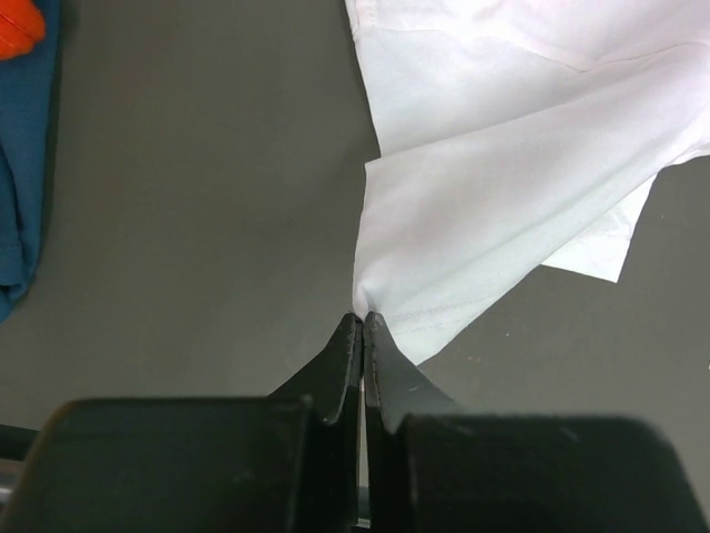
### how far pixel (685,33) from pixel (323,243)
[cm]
18 centimeters

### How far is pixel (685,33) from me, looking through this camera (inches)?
7 inches

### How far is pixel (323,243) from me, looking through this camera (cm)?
21 centimeters

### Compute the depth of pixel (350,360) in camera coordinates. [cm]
10 centimeters

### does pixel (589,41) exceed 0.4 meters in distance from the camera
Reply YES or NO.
NO

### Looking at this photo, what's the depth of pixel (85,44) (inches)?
7 inches

